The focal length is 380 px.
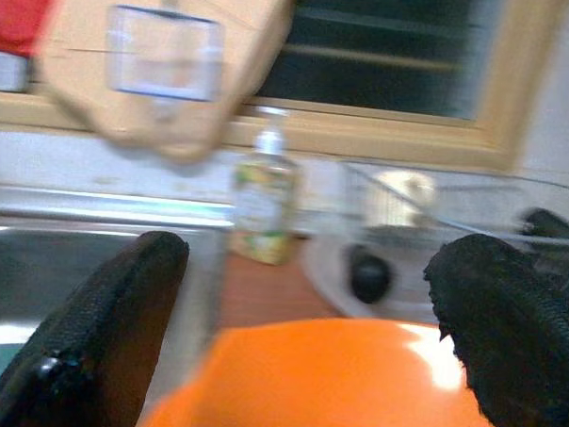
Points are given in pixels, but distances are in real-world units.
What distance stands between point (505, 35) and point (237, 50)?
0.41 meters

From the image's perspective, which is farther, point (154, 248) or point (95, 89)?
point (95, 89)

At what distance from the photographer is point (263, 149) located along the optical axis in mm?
448

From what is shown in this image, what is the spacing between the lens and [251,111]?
571 millimetres

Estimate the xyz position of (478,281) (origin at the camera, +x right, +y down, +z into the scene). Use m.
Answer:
(0.040, 0.014, 0.079)

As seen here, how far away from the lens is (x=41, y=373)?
5.3cm

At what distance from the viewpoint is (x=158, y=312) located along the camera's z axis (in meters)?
0.08

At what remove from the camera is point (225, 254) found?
475 mm

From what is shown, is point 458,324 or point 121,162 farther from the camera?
point 121,162

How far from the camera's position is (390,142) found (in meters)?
0.58

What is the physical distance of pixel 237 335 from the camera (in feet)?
0.71

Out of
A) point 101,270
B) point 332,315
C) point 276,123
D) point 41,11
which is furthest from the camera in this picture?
point 41,11

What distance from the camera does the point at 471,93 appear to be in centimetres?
62.7

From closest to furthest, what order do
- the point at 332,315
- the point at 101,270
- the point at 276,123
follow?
the point at 101,270 < the point at 332,315 < the point at 276,123

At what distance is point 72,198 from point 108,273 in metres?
0.55

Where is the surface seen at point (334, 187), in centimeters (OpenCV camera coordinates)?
(7.7, -4.0, 57.5)

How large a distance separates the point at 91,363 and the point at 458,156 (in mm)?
624

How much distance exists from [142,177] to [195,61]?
18.6 cm

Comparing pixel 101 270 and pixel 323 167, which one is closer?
pixel 101 270

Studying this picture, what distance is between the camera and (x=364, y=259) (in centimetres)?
36.0

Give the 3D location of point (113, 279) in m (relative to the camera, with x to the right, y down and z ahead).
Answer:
(-0.031, 0.012, 0.069)

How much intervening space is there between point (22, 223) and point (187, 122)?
254 mm

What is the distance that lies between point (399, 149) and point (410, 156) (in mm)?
20
